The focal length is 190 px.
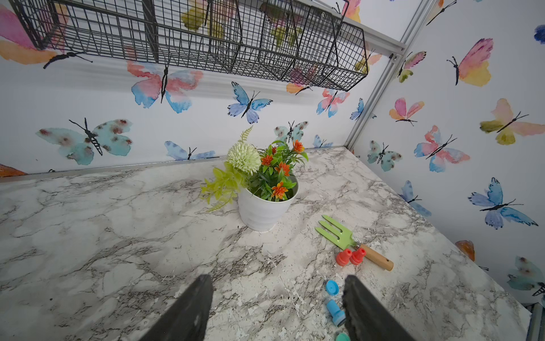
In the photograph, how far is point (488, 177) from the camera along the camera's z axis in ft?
1.89

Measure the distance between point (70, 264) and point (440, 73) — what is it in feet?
3.35

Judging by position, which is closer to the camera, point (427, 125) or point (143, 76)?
point (143, 76)

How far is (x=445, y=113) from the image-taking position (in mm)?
633

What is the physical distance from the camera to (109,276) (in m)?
0.30

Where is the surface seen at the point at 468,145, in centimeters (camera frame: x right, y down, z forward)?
(60.9, -8.4, 60.1)

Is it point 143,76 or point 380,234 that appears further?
point 380,234

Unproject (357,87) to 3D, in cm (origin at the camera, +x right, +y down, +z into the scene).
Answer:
(31.3, -31.0, 72.9)

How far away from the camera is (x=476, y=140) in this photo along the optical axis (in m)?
0.58

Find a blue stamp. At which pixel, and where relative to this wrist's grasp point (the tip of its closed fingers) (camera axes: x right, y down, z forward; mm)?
[335,310], offset (111, 183, 255)

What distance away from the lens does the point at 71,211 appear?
35.3cm

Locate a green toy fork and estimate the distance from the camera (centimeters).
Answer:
[337,233], 49.1 centimeters

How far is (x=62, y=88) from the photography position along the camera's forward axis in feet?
1.14

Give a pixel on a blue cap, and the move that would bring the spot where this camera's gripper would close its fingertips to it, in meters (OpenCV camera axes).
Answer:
(332, 287), offset (0.117, 0.164, 0.292)

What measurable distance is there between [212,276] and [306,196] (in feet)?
1.06

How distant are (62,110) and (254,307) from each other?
49.7cm

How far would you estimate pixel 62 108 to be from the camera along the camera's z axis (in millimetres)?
363

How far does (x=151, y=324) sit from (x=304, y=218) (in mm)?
358

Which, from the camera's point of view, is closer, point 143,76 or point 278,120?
point 143,76

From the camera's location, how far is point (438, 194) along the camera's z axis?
68.5cm
